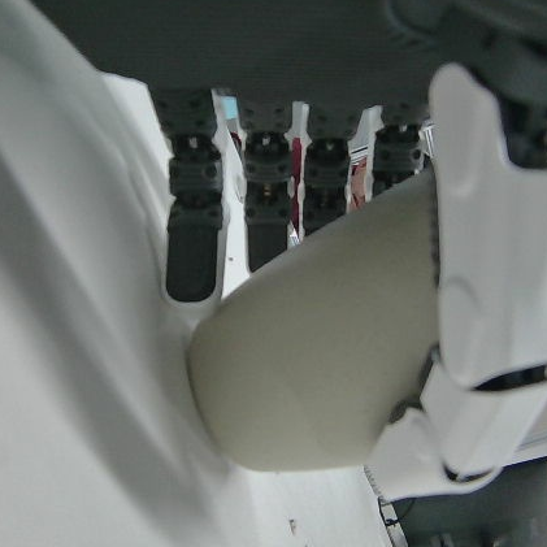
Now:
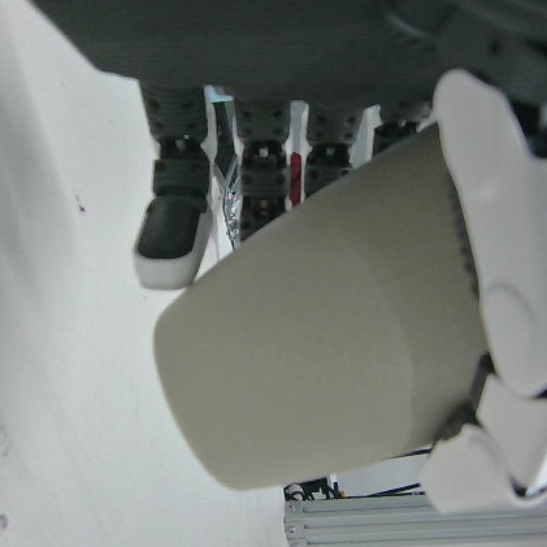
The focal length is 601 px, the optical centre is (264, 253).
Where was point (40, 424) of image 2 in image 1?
hidden
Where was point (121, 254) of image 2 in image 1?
hidden
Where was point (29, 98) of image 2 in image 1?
hidden
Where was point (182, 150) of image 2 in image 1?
moved
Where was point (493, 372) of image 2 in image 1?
on the gripper
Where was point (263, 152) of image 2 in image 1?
moved
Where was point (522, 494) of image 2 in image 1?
on the gripper
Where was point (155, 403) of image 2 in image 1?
hidden
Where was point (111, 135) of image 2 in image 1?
hidden
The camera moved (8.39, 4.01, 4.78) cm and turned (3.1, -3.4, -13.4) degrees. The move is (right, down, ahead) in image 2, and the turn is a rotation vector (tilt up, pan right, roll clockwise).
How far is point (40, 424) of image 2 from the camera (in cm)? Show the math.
Match in image 1: hidden, so can't triangulate
Depth ≈ 22.8 cm
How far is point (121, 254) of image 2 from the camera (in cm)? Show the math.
Match in image 1: hidden, so can't triangulate
Depth ≈ 32.5 cm
